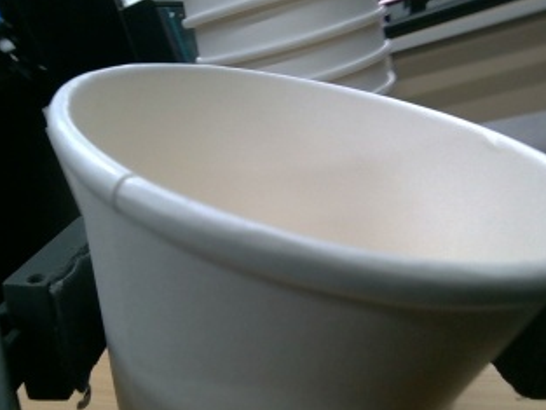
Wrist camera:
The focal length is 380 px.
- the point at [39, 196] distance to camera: 125.7 centimetres
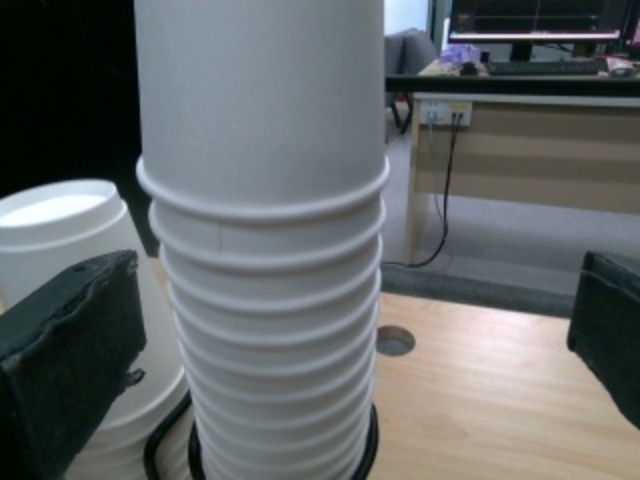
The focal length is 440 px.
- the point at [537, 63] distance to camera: 154.8 centimetres
